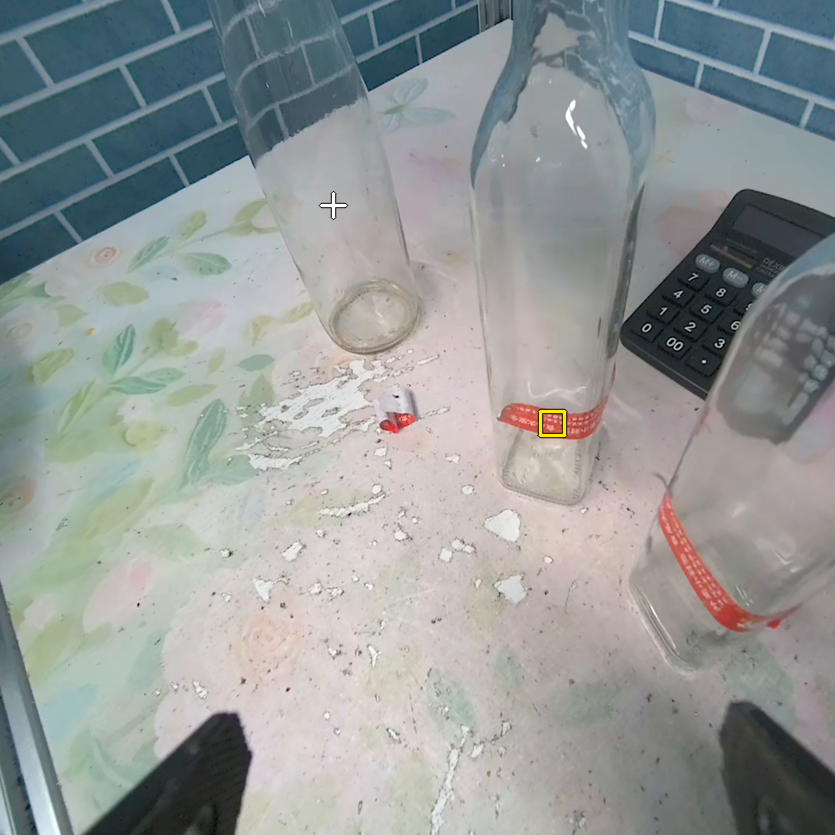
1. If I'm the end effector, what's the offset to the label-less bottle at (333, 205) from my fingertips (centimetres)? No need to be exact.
8 cm to the left, 7 cm up, 26 cm forward
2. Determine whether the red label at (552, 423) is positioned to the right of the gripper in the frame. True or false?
True
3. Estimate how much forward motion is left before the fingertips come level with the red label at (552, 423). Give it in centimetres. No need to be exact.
16 cm
